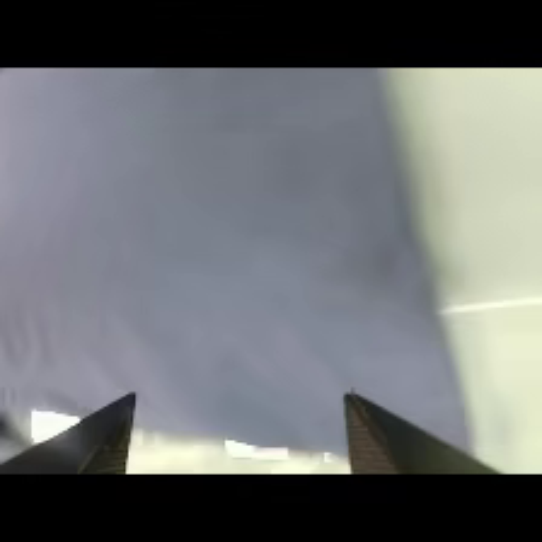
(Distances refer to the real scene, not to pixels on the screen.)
dist the spot at pixel (298, 354) to the spot at pixel (385, 83) = 11.9 cm.
closer one (the spot at pixel (216, 264), the spot at pixel (385, 83)) = The spot at pixel (385, 83).
the spot at pixel (400, 451) camera depth = 14.8 cm.
the spot at pixel (298, 354) observed depth = 24.8 cm.
the spot at pixel (248, 211) distance from lens = 23.1 cm.
the spot at pixel (272, 228)-the spot at pixel (107, 226) closer to camera = The spot at pixel (272, 228).
range the spot at pixel (107, 226) to the spot at pixel (400, 451) = 19.8 cm.
distance from the spot at pixel (272, 228) to the spot at pixel (216, 264) = 3.9 cm.
